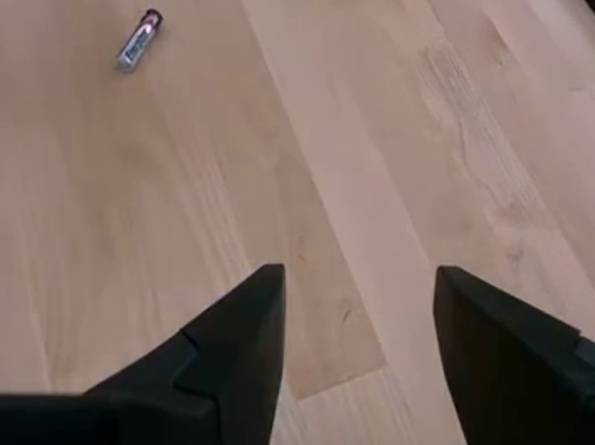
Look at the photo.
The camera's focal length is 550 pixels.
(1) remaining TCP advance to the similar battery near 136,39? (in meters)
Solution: Around 0.216 m
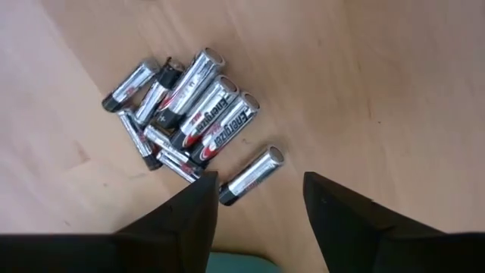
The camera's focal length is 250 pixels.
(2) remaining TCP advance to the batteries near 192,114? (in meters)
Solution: Around 0.029 m
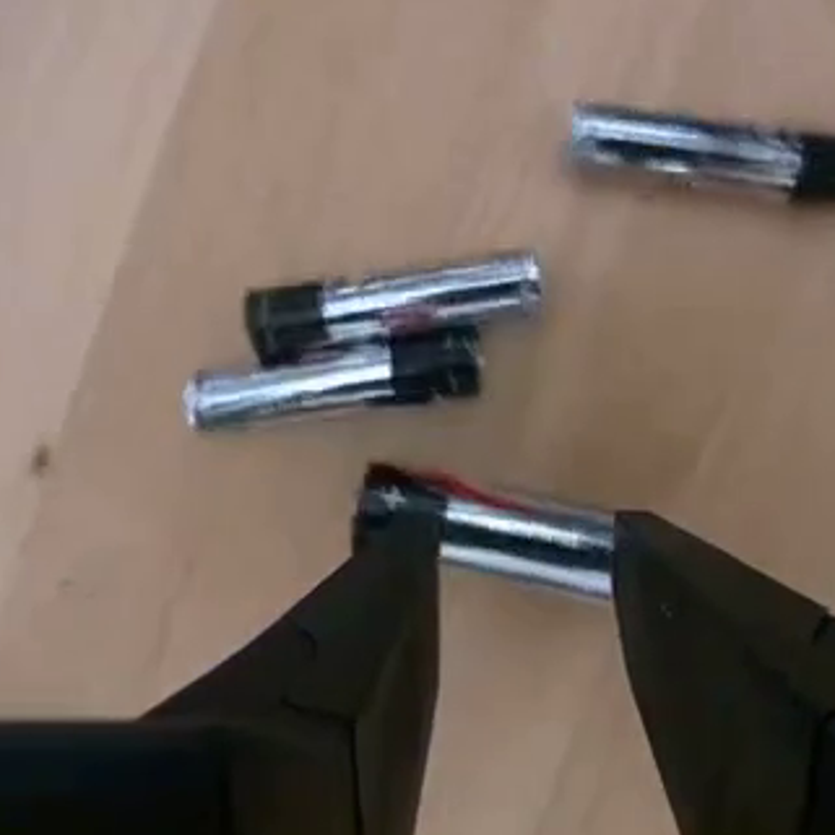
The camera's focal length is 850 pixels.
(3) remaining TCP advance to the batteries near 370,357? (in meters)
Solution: Around 0.018 m
